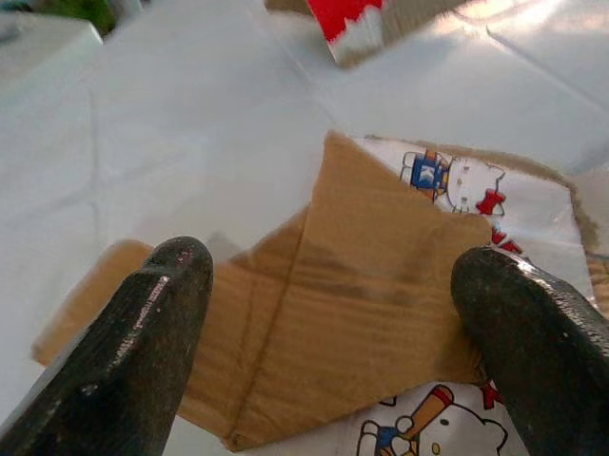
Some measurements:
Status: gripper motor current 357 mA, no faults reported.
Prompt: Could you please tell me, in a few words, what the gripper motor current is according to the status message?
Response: 357 mA

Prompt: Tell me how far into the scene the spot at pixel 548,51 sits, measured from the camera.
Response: 19.3 cm

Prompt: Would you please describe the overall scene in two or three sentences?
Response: Torn pieces of brown cardboard lie on a pale, smooth surface, next to white material printed with cartoon cat characters. Dark, shiny gripper fingers reach in from the lower part of the view. Another piece with red and white on it is blurry in the background.

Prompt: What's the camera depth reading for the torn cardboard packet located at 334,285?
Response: 10.9 cm

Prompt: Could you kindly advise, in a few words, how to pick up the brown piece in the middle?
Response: Grip gently by an edge, without crushing it.

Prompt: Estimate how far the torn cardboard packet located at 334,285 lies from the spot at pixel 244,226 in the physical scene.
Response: 5.1 cm

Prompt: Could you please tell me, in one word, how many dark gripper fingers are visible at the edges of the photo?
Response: Two

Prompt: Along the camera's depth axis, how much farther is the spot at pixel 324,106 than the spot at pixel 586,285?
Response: 8.8 cm

